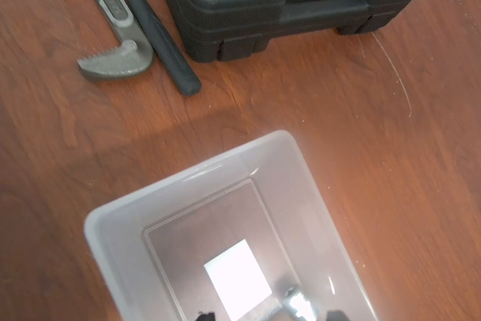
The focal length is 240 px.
Give your best guess for how wide the white square seen at (236,279) is.
=> 37 millimeters
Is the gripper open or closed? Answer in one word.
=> Open
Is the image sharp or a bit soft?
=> The image is a bit soft and grainy.
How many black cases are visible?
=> There is one black case, partly in view.
